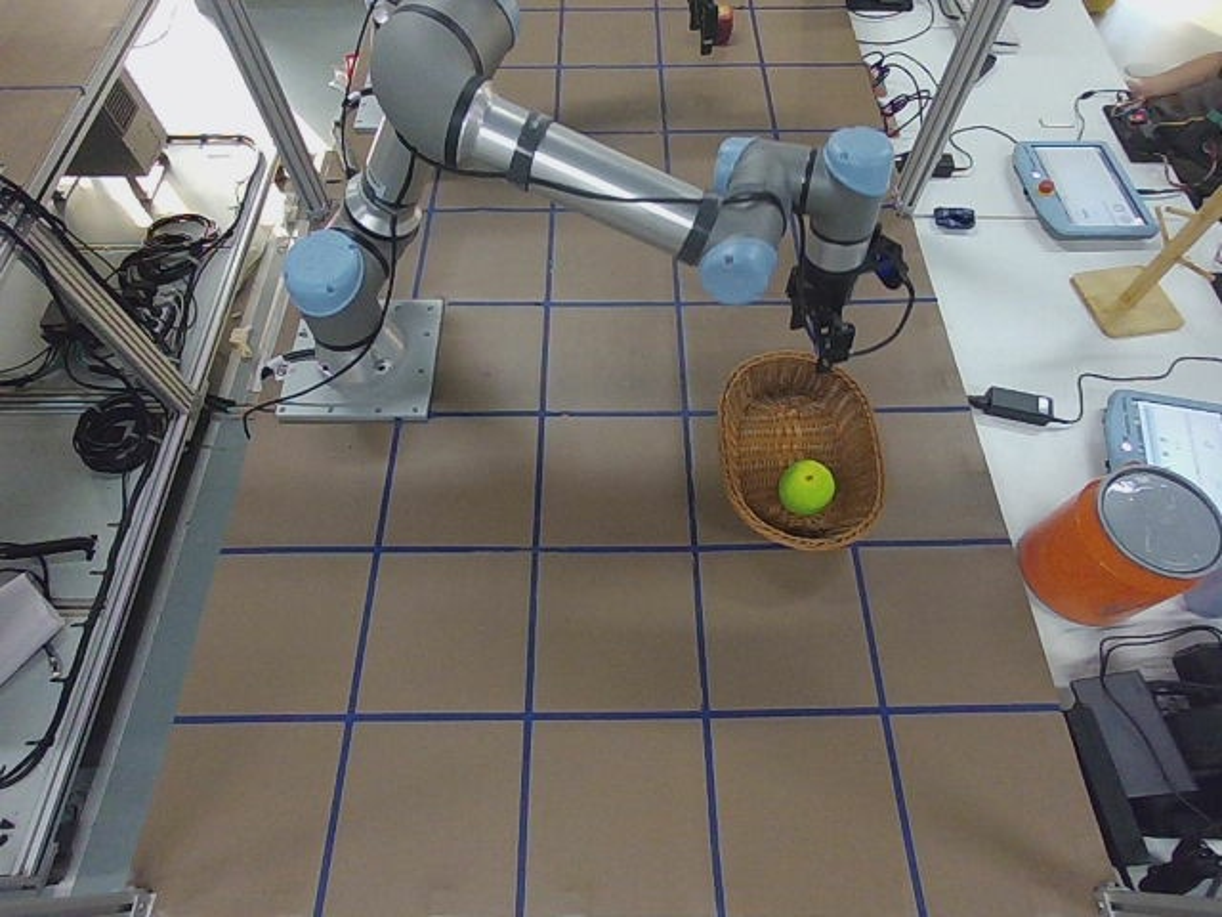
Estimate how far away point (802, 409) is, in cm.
116.3
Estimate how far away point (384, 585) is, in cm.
103.8
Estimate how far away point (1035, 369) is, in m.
1.31
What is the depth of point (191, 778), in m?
0.91
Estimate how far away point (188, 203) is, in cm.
239.5
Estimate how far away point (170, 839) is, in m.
0.87
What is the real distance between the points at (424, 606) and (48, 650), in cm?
121.5
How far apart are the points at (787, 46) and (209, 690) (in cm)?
178.3
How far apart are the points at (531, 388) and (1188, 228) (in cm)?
116.8
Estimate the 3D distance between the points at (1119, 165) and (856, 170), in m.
1.23
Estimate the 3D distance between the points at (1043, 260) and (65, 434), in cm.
245.2
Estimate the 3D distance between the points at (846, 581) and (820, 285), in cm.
43.3
